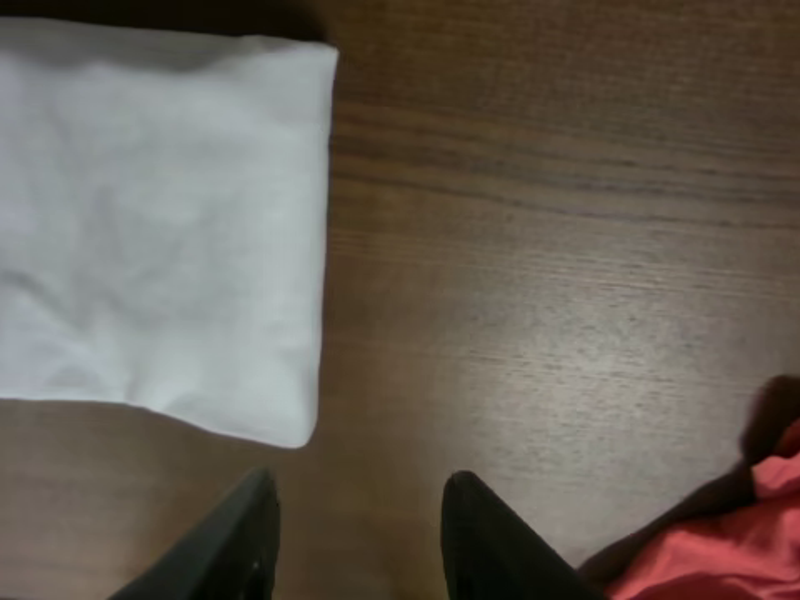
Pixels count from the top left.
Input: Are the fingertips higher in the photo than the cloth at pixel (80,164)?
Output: no
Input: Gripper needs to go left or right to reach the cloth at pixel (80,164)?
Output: left
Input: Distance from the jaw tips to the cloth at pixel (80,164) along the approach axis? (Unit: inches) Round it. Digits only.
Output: 5
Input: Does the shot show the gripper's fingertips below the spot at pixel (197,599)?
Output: no
